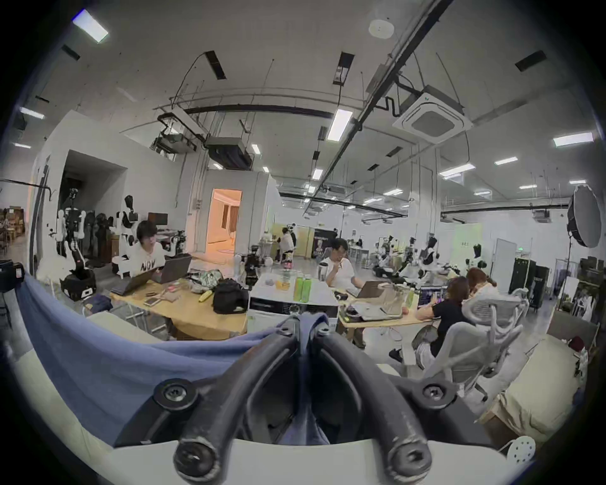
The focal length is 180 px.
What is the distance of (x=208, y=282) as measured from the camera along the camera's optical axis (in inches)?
46.34

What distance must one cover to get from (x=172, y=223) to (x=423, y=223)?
847.4cm

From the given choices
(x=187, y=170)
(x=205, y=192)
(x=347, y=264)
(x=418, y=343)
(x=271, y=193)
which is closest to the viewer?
(x=418, y=343)

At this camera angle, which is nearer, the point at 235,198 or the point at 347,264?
the point at 347,264

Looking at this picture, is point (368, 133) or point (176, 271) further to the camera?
point (368, 133)

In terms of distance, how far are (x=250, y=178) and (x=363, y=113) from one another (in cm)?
421.1

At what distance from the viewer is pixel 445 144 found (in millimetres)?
4430

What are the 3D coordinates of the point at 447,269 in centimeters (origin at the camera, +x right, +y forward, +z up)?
(324.5, 314.3, -60.5)

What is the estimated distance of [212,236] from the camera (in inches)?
242.21

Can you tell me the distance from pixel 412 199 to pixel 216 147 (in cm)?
670.9

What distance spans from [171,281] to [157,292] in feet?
0.67

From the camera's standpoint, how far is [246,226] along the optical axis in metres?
5.84

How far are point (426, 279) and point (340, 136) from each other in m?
3.74

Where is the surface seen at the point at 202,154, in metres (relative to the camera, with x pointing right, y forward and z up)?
(-3.406, 4.982, 2.971)

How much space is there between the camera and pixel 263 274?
1479 millimetres

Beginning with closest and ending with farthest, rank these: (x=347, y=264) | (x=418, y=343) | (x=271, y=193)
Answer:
(x=418, y=343) < (x=347, y=264) < (x=271, y=193)

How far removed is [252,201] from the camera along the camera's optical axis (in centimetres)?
581.1

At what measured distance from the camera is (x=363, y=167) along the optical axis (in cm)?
814.5

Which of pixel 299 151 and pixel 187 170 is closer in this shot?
pixel 187 170

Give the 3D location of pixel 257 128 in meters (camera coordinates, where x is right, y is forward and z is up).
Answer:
(-1.794, 5.971, 4.450)

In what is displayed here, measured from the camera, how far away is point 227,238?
6.37 m

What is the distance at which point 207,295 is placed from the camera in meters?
1.10

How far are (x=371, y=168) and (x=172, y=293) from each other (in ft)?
30.80
